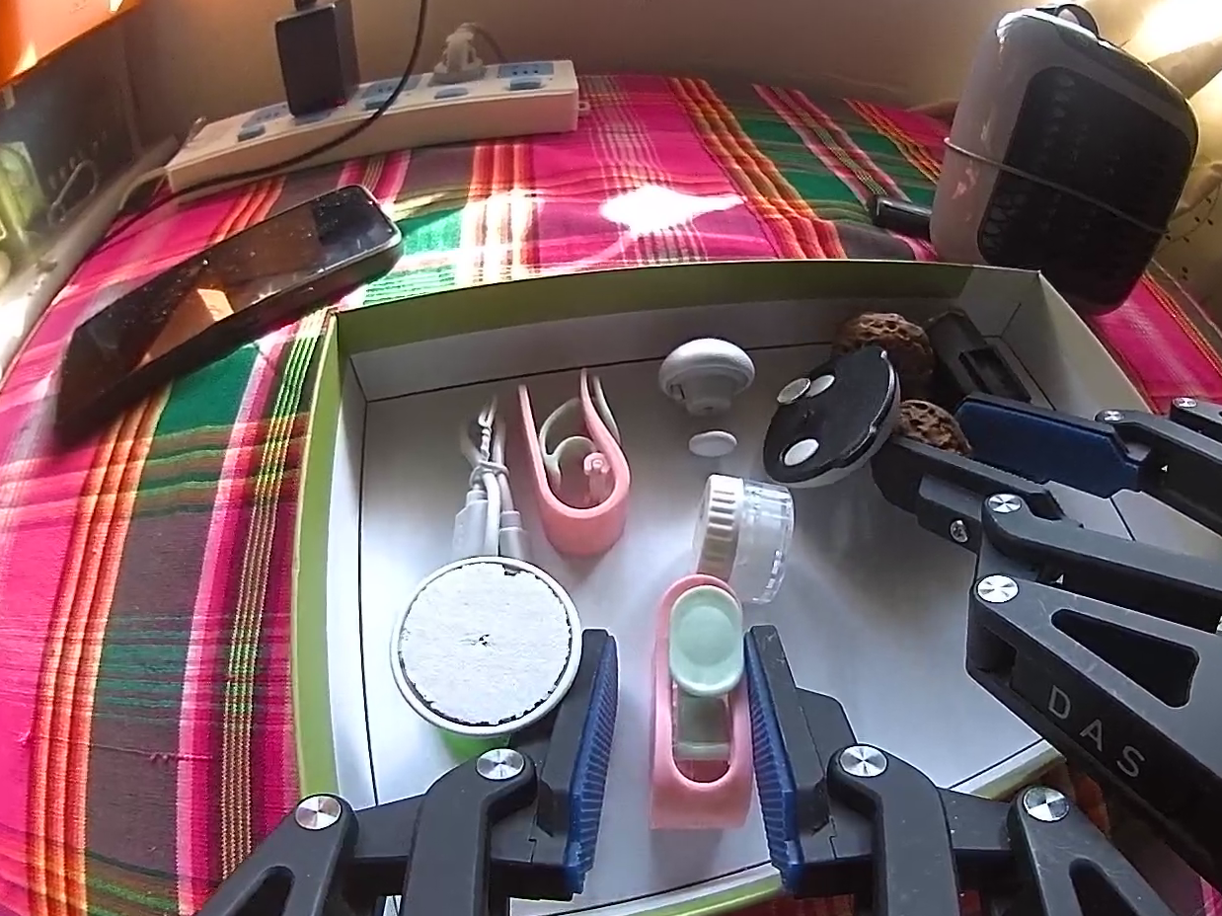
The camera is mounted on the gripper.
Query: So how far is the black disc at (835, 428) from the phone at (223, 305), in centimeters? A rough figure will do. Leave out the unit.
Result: 22
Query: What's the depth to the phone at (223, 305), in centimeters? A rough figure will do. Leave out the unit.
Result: 17
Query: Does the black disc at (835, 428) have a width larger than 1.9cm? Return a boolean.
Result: true
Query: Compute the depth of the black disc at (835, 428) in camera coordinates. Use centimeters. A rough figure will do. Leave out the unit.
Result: 15
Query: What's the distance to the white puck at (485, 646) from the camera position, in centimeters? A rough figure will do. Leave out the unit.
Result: 10
